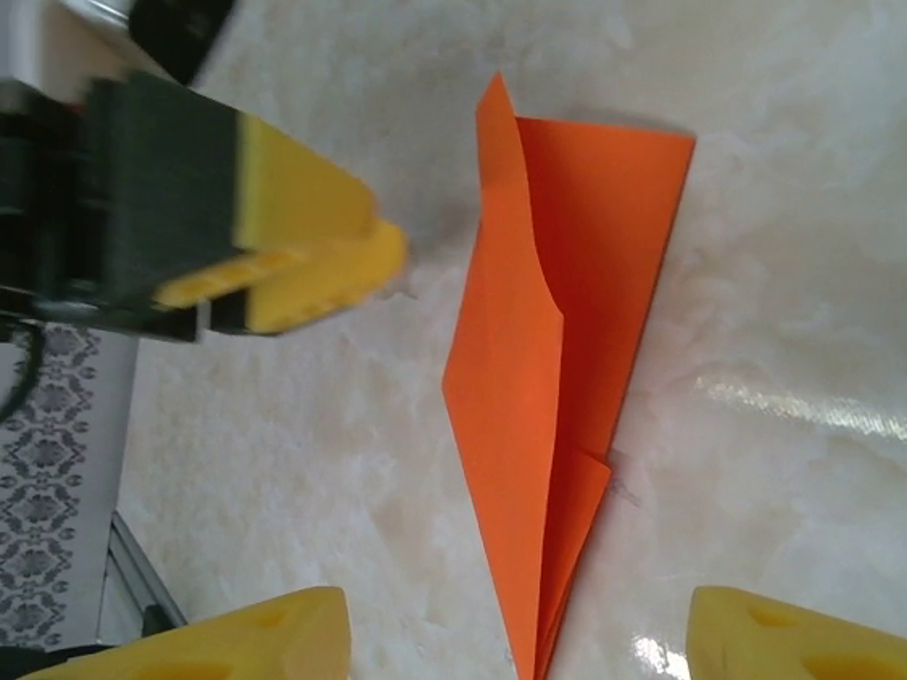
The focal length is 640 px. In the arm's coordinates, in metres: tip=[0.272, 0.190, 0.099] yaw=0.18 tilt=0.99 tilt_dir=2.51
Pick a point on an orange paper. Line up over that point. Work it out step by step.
Orange paper: at (582, 197)
Going straight down, the gripper lands at: (785, 572)
Error right in the image: about -0.053 m
Error up in the image: about 0.116 m
Image right, in the arm's axes = (cos(yaw), sin(yaw)) = (cos(0.18), sin(0.18)) = (0.984, 0.179)
Image up, in the arm's axes = (-sin(yaw), cos(yaw)) = (-0.179, 0.984)
Move = error right * image right + error up * image up = -0.053 * (0.984, 0.179) + 0.116 * (-0.179, 0.984) = (-0.073, 0.105) m
Goal = tip + move = (0.272, 0.190) + (-0.073, 0.105) = (0.199, 0.295) m
Distance to move = sqrt((-0.073)^2 + 0.105^2) = 0.128 m
Lined up before moving (within 0.02 m)? 0.128 >= 0.02, so no
